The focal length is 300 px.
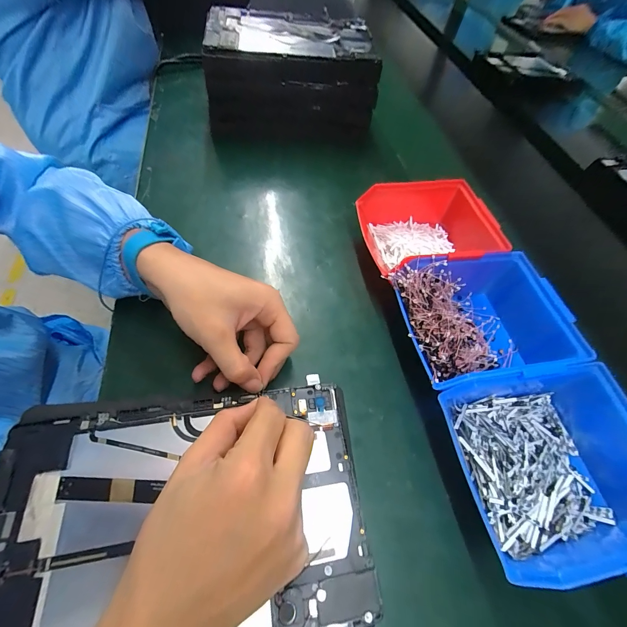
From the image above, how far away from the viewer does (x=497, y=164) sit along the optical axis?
0.561m

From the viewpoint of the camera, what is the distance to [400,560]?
218mm

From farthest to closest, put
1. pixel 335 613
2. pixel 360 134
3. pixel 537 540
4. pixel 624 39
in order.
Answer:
1. pixel 624 39
2. pixel 360 134
3. pixel 537 540
4. pixel 335 613

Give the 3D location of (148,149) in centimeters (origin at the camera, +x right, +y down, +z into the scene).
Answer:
(-24.2, -24.0, 44.5)

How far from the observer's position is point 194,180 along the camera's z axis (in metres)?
0.419

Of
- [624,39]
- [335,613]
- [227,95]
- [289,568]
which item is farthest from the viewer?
[624,39]

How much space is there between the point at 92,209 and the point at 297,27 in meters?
0.427

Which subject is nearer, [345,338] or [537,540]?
[537,540]

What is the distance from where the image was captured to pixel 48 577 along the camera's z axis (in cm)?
18.1

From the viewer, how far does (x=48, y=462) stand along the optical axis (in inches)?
8.36

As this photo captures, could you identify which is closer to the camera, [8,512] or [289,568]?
[289,568]

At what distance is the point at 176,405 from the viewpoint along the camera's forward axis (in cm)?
23.8

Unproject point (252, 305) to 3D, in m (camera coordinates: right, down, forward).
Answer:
(-0.048, -0.006, 0.237)

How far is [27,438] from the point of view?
216 mm

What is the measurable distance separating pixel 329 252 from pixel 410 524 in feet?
0.902

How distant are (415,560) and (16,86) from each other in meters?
0.987

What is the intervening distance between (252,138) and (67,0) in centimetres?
45.9

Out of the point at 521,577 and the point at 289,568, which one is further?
the point at 521,577

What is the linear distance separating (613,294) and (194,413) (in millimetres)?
604

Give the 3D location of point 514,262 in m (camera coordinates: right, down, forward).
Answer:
(0.199, -0.051, 0.302)

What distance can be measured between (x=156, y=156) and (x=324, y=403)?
425 millimetres

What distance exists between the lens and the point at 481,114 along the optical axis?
728mm

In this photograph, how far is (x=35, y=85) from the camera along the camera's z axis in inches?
23.80
